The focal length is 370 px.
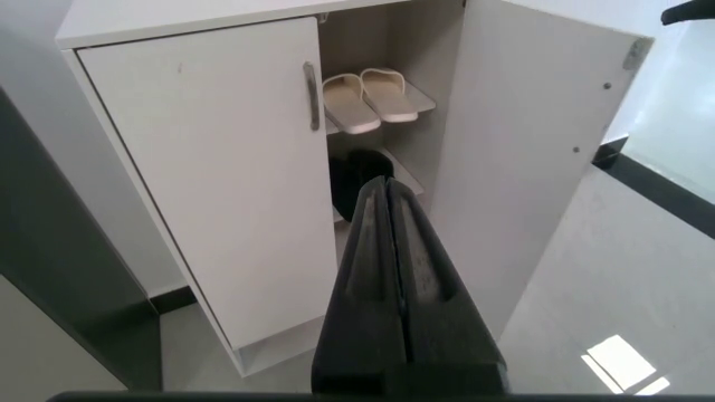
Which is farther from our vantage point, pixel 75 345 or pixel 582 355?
pixel 582 355

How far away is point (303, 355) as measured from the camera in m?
0.93

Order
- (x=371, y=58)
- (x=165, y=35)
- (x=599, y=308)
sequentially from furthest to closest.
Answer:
(x=599, y=308), (x=371, y=58), (x=165, y=35)

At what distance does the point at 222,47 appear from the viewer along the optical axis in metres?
0.42

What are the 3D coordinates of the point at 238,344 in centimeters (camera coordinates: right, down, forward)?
(-25.7, 30.5, 80.6)

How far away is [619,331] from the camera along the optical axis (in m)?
0.97

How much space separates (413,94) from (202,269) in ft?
1.67

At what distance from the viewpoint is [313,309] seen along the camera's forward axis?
32.69 inches

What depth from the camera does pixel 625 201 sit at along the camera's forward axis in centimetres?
130.0

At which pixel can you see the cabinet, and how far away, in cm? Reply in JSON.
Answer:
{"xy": [201, 133], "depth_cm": 47.8}

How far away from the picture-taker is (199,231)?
0.57 meters

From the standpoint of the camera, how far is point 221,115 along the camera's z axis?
1.553 feet

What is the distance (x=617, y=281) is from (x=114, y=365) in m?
1.30

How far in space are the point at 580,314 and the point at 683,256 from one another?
46.8 cm

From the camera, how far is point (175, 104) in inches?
17.42

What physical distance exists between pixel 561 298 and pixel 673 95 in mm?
933

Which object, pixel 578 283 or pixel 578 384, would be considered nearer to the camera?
pixel 578 384

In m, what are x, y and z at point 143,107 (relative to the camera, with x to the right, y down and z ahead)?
(-0.249, -0.115, 0.431)
